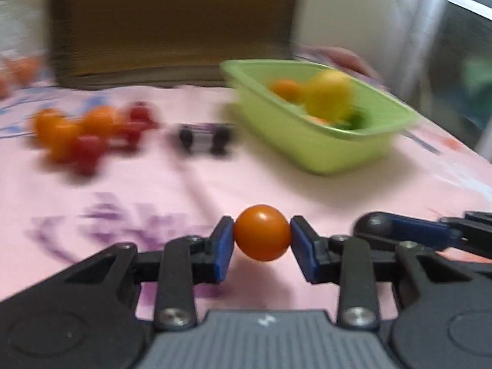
<question>If x runs from the photo's left edge rightward, is the orange fruit seen at [262, 232]'s x minus the red fruit seen at [88, 147]'s x positive?</question>
<answer>yes</answer>
<question>Would the left-right distance between the orange fruit seen at [262, 232] and the red fruit seen at [88, 147] start shrinking if the orange fruit seen at [262, 232] rolled toward the left of the picture?</question>
<answer>yes</answer>
